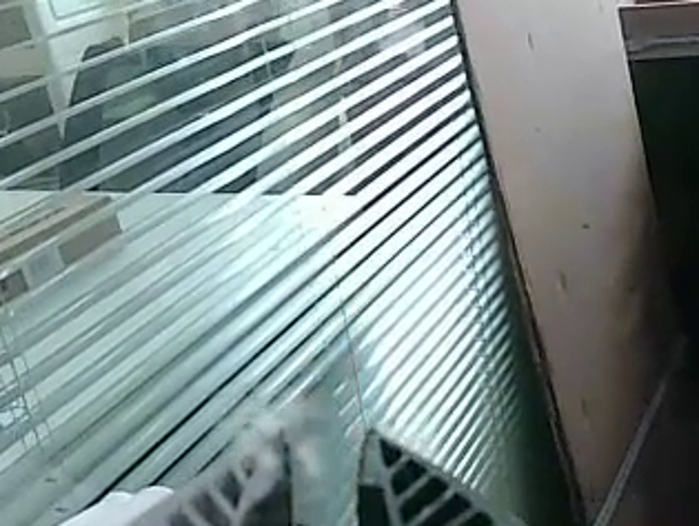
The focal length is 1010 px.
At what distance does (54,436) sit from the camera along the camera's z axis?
1.940 ft

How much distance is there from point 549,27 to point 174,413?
744mm

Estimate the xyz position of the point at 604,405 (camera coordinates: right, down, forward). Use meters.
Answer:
(0.318, 0.177, 1.268)

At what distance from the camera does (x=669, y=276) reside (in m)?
1.525

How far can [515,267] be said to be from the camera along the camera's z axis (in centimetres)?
110.2

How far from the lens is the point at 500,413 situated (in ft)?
3.721

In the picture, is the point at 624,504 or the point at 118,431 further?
the point at 624,504

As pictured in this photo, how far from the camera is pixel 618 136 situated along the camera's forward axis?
1385mm

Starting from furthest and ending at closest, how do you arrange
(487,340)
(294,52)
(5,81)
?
(487,340) > (294,52) > (5,81)

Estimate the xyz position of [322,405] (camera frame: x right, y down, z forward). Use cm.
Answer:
(-2.2, 11.7, 83.3)

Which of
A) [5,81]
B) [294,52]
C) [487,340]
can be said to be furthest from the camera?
[487,340]

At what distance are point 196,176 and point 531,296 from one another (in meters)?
0.531

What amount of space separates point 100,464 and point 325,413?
0.252 m

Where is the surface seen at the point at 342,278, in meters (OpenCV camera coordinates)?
(-0.006, 0.013, 0.857)

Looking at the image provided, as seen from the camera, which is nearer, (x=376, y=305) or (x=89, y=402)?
(x=89, y=402)

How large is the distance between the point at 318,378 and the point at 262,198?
6.35 inches

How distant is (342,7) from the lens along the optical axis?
0.858 meters

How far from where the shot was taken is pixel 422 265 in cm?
97.9

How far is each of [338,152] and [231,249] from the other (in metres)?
0.166

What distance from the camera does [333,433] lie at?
84.6 cm

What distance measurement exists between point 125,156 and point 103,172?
2.2cm

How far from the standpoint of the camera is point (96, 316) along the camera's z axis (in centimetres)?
62.1
